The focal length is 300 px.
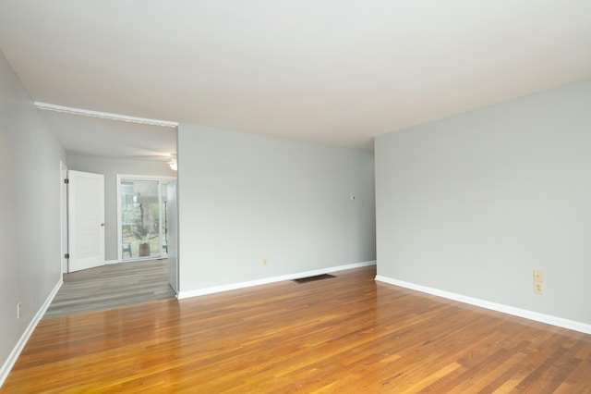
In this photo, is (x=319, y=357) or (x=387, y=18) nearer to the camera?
(x=387, y=18)

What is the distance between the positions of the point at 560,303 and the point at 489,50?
101 inches

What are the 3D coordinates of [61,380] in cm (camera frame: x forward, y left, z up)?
(216, 168, -131)

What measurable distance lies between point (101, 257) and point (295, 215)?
14.7 ft

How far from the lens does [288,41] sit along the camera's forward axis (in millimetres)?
2121

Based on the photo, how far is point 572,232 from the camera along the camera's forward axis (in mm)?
2936

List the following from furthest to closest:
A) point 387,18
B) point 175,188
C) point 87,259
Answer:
point 87,259
point 175,188
point 387,18

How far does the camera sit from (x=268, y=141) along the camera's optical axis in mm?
4941

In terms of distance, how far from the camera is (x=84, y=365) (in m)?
2.36

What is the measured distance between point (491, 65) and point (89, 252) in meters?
7.31

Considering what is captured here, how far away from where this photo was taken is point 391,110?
3.67 metres

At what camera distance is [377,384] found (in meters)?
2.07

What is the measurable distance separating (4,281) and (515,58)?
167 inches

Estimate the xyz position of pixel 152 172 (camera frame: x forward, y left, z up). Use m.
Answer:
(7.32, 3.47, 0.59)

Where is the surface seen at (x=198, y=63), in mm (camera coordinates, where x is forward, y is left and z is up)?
(2430, 786, 1076)

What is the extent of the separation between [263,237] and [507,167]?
3.39 m

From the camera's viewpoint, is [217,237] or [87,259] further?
[87,259]

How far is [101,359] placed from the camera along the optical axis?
97.0 inches

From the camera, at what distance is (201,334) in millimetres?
2924

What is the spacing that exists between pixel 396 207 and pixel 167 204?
12.1 feet

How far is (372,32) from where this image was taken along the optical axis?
2.04m

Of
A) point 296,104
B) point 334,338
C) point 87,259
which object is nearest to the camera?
point 334,338

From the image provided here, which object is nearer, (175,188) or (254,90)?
(254,90)
